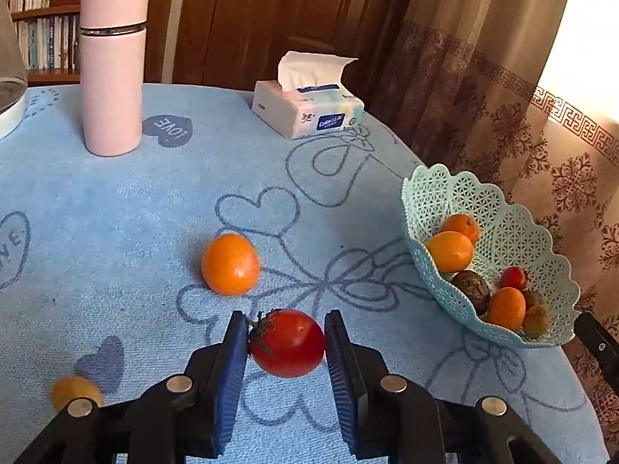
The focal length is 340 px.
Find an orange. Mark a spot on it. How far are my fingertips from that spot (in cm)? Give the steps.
Where the fingertips would meet: at (285, 321), depth: about 13.1 cm
Orange: at (230, 263), depth: about 20.4 cm
Forward = object depth - fingertip depth = 20.4 - 13.1 = 7.3 cm
Right of the fingertips: about -3.4 cm
Down from the fingertips: about -1.7 cm
Distance = sqrt(forward^2 + right^2 + down^2) = sqrt(7.3^2 + (-3.4)^2 + (-1.7)^2) = 8.2 cm
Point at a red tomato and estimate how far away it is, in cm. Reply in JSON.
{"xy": [287, 342], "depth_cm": 11.3}
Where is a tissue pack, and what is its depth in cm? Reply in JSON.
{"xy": [309, 113], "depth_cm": 38.6}
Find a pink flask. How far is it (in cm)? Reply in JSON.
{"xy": [113, 72], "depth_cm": 24.5}
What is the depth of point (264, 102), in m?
0.41
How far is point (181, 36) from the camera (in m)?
1.08
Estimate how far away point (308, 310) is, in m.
0.22
